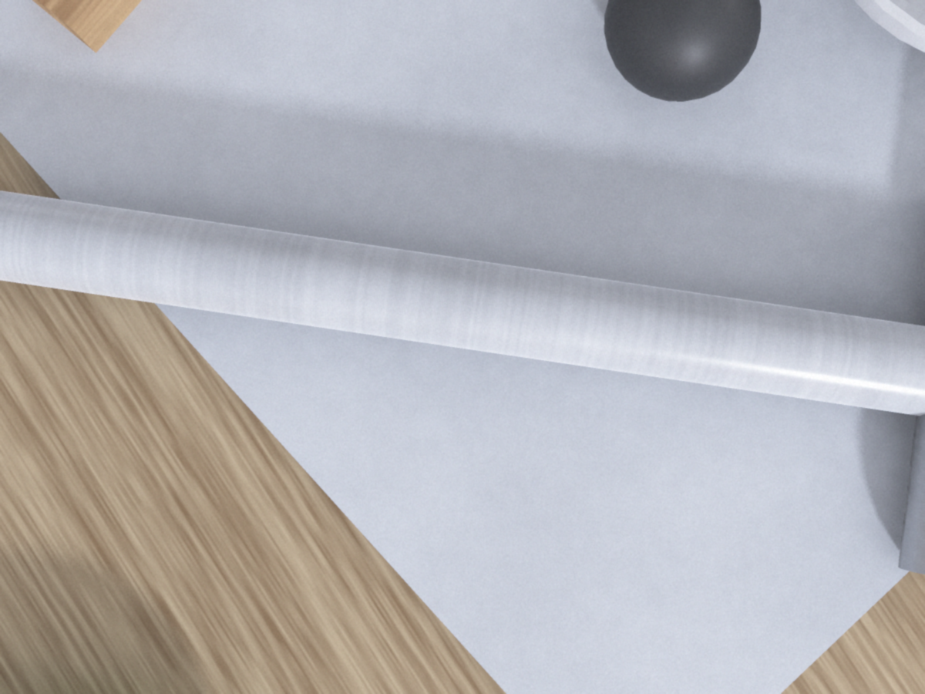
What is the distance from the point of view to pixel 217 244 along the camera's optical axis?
1.004 ft

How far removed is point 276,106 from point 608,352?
0.123m

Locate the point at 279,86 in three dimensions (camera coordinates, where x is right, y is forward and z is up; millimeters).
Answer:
(-54, 334, 77)

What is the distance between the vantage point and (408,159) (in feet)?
1.090

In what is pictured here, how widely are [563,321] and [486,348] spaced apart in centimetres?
2.3

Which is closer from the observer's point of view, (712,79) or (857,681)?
(712,79)

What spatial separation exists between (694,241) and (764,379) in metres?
0.048

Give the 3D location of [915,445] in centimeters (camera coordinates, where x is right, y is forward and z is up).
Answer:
(12.6, 31.3, -2.7)

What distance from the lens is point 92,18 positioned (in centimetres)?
31.9

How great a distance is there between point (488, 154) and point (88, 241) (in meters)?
0.116

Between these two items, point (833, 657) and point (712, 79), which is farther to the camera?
point (833, 657)

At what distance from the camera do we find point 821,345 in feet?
0.993

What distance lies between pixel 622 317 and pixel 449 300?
4.7 cm

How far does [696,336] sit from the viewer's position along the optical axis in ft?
0.993

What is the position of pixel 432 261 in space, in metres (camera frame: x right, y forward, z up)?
(-0.008, 0.309, 0.023)

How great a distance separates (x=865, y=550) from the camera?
0.324 metres

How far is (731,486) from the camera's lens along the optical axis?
325 mm

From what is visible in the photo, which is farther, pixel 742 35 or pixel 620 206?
pixel 620 206

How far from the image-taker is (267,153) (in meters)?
0.332

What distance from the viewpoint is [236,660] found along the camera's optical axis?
1.065 feet

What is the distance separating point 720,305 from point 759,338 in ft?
0.045
